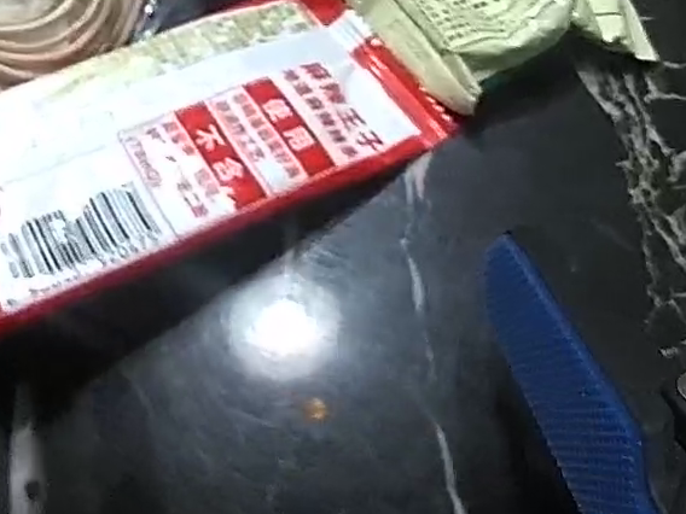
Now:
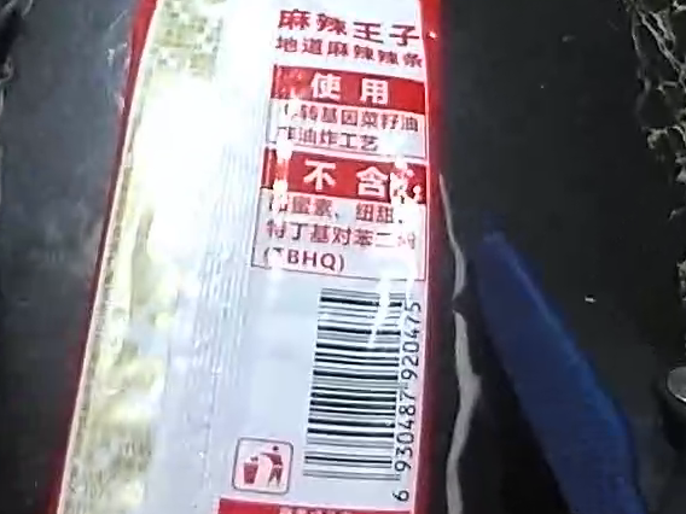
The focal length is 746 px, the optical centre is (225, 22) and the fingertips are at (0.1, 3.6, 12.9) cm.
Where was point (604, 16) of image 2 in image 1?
[614, 233]
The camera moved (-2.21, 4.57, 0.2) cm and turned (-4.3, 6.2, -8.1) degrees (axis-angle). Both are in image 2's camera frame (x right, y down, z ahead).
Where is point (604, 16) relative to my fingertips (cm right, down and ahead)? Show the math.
Match in image 1: (614, 233)
Lens distortion: too large to triangulate
Depth by eye ~ 15.0 cm
Right of the camera ~ 8.4 cm
Down from the camera ~ -0.1 cm
Offset = (right, down, depth) - fingertips = (8.4, -0.1, 15.0) - (0.1, 3.6, 12.9) = (8.3, -3.7, 2.1) cm
Would the fingertips close on that exact spot? no
